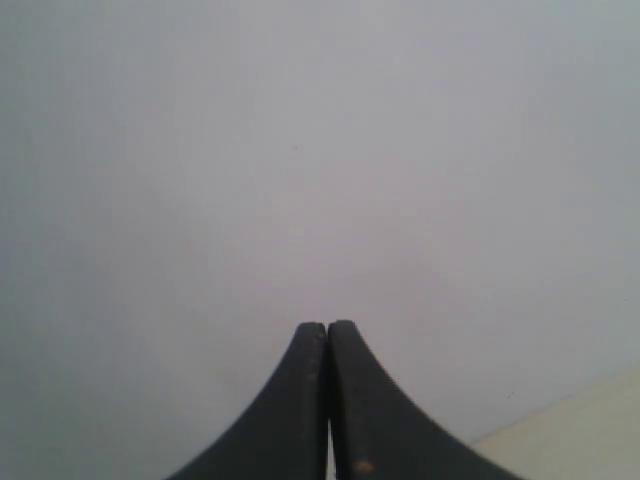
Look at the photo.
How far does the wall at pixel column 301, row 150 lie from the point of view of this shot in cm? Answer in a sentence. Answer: In this image, the depth of the wall at pixel column 301, row 150 is roughly 61.1 cm.
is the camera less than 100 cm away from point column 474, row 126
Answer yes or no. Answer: yes
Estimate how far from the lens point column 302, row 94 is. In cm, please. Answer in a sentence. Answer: In camera coordinates, point column 302, row 94 has a depth of 59.8 cm.
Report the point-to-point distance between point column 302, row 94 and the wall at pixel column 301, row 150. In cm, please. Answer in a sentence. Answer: A string stretched from point column 302, row 94 to the wall at pixel column 301, row 150 would measure 6.7 cm.
